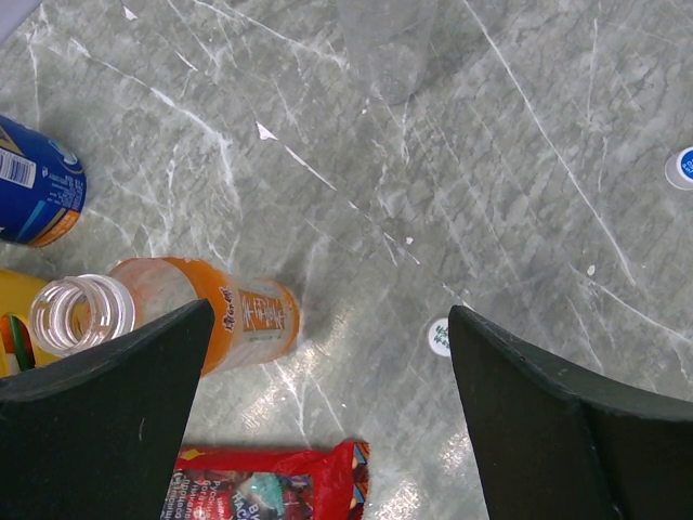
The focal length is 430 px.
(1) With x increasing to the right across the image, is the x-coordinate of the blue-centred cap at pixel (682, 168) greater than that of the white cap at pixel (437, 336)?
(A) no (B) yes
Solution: B
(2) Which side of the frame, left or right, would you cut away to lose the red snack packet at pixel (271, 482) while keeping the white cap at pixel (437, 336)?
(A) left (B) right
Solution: A
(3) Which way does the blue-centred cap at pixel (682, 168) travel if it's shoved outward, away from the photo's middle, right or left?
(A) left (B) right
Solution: B
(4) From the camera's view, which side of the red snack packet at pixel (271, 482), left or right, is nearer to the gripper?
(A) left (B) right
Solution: B
